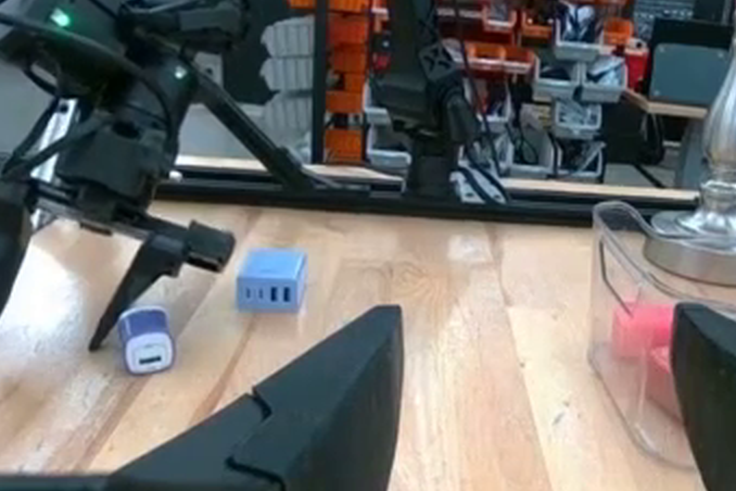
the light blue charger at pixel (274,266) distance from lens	20.9 in
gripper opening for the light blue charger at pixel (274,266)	1.9 in
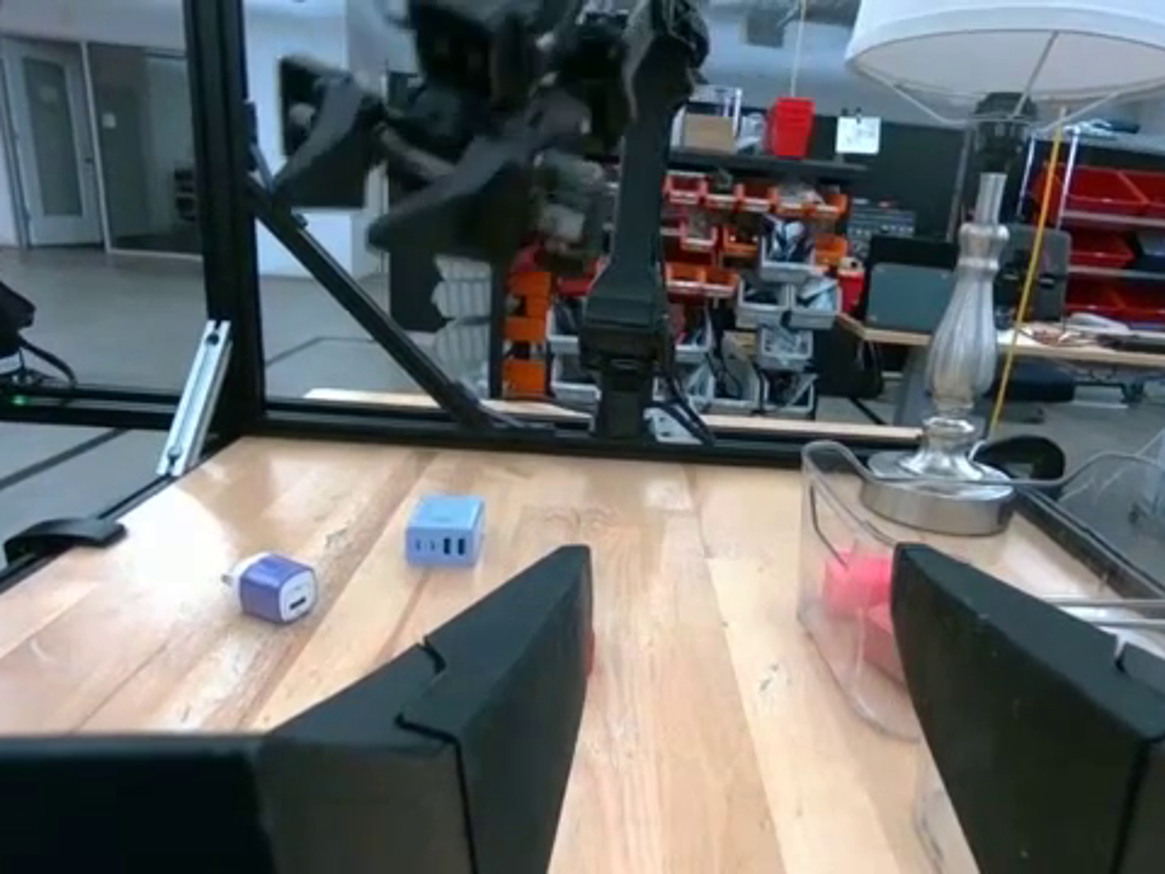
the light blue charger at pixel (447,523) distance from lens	20.5 in
